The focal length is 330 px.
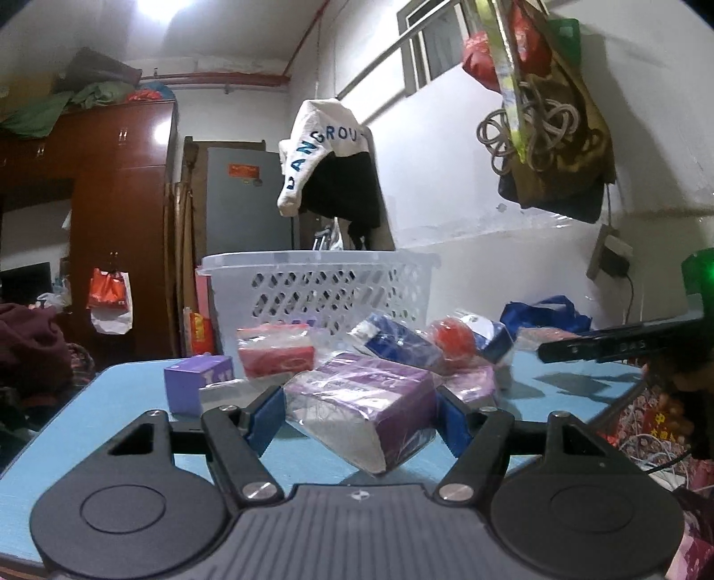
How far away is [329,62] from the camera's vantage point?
1.843 meters

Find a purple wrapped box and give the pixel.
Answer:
[362,411]

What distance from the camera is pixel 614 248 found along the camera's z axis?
56.0 cm

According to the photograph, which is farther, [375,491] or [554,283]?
[554,283]

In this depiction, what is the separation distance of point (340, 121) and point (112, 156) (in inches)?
69.10

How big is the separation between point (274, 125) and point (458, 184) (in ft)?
8.217

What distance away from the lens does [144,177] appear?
188.7 centimetres

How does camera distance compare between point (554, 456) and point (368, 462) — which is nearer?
point (554, 456)

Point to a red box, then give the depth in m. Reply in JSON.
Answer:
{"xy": [275, 353], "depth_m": 0.223}

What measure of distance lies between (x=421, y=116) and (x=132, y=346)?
7.421 ft

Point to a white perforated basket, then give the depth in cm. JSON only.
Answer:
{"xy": [321, 290], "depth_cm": 33.3}

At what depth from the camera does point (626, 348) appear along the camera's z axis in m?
0.183

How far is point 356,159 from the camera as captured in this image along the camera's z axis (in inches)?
57.76

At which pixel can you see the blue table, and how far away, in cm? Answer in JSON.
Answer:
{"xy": [116, 402], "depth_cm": 24.3}

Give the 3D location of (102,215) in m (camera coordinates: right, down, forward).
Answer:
(-1.810, -0.725, 1.772)

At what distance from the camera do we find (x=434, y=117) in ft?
3.570

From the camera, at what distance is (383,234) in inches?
59.24

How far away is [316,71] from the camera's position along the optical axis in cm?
205.0

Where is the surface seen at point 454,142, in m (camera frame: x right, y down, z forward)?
(0.345, -0.617, 1.028)

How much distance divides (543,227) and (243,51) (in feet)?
10.193

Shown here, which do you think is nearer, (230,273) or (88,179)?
(230,273)

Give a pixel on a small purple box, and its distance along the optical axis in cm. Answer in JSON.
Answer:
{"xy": [197, 388], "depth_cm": 22.3}

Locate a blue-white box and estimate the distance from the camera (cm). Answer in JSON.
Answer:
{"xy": [393, 344], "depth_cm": 24.3}
